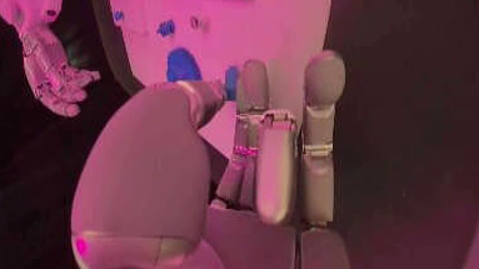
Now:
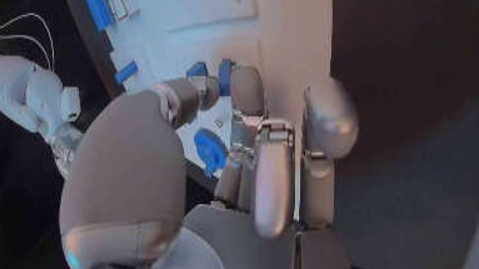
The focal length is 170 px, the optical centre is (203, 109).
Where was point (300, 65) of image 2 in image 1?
out of view
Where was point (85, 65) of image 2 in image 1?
out of view
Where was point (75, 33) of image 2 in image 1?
out of view
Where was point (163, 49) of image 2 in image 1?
out of view
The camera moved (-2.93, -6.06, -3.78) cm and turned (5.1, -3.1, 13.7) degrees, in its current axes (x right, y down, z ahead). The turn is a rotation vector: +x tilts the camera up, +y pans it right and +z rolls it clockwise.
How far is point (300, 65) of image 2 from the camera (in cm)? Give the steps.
In image 1: out of view, so can't triangulate
Depth by eye ≈ 10.8 cm
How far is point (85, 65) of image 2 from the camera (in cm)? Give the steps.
In image 1: out of view, so can't triangulate
Depth by eye ≈ 56.2 cm
